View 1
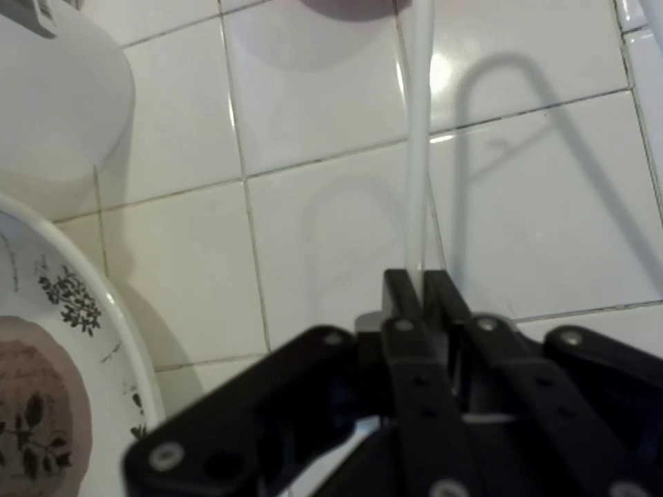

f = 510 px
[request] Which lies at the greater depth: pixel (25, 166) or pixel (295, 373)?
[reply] Pixel (25, 166).
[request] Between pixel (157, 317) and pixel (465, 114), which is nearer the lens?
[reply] Pixel (465, 114).
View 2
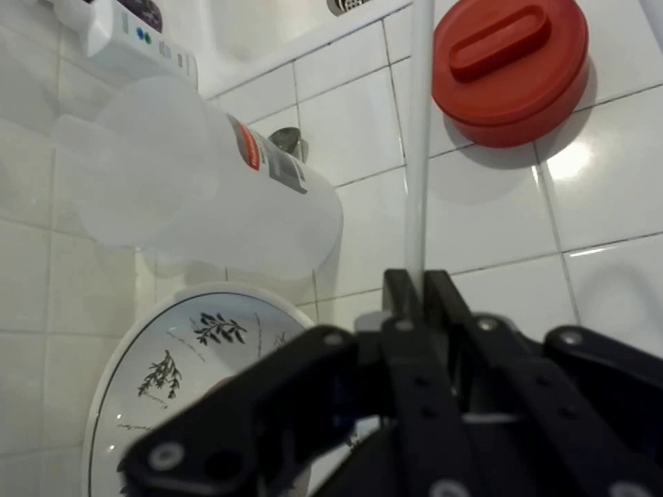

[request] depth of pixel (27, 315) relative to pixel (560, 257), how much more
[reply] Around 108 mm.
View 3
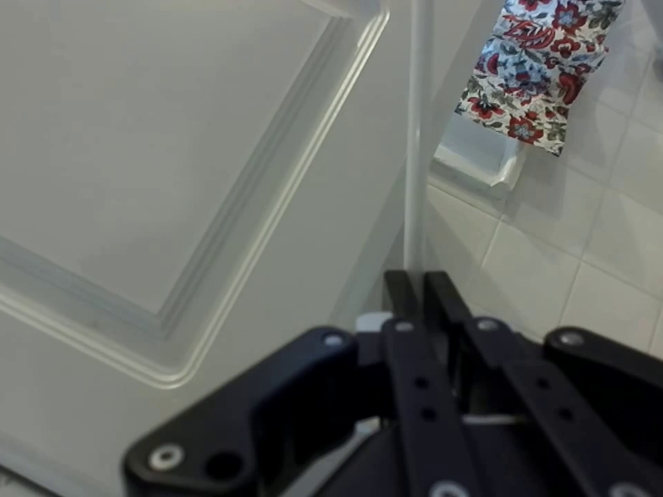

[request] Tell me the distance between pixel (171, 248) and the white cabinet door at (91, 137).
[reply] Around 75 mm.
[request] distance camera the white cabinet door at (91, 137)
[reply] Around 268 mm.
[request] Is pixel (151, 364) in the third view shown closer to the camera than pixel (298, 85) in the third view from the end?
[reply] Yep.
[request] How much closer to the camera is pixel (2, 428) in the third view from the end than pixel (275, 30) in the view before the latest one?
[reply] 312 mm.
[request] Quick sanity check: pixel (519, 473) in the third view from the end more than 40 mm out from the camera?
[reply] Yep.
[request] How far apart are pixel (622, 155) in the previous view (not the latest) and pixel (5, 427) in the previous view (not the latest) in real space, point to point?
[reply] Around 589 mm.
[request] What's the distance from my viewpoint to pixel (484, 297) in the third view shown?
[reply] Around 609 mm.
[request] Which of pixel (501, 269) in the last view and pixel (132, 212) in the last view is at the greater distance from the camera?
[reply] Pixel (501, 269) in the last view.
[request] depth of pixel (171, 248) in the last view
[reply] Around 260 mm.
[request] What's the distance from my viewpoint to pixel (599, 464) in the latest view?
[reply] Around 75 mm.
